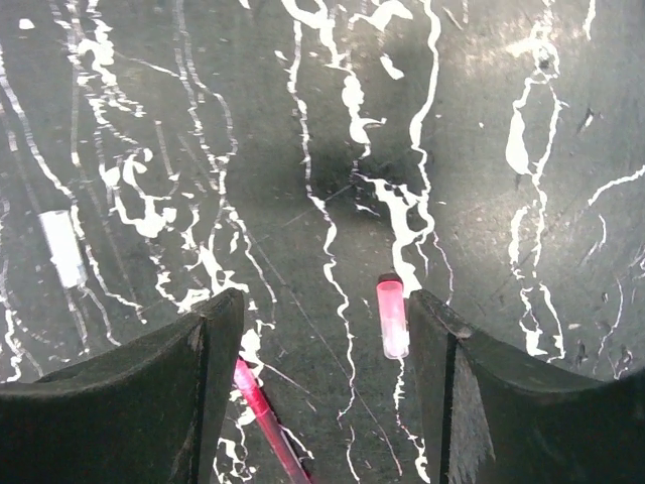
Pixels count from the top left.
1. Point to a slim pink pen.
(263, 415)
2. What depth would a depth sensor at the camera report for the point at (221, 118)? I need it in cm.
~20.4 cm
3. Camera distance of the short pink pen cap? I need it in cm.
~22.5 cm
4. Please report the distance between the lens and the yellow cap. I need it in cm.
The camera can't see the yellow cap from here.
